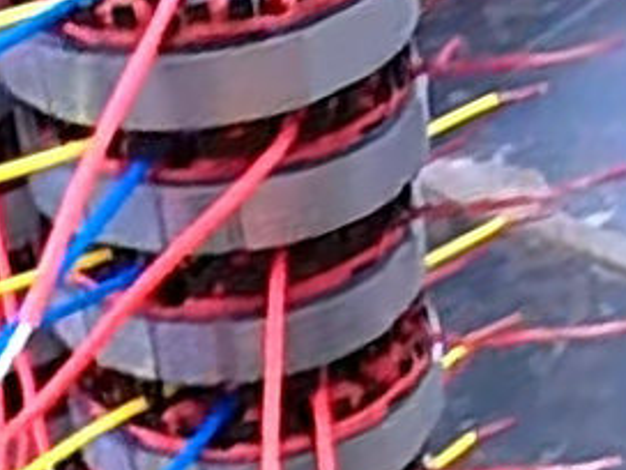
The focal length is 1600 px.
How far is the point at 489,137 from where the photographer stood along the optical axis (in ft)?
2.42

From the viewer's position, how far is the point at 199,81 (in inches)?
12.31

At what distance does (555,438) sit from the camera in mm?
577

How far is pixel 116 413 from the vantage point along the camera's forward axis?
35.2 centimetres

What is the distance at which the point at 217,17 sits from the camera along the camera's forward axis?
0.966 ft

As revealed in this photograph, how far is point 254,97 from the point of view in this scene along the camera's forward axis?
1.013 feet

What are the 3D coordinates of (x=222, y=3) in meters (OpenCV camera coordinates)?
(-0.017, -0.042, 0.293)

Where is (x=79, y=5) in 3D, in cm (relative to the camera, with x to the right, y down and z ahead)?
(-4.3, -4.3, 29.8)

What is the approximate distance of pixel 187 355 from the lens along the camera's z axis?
339 mm

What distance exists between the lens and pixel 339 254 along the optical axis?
340 mm

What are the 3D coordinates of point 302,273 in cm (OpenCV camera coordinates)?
(-0.2, 0.8, 34.1)

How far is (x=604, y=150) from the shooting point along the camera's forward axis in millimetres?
727

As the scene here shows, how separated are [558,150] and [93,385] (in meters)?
0.41
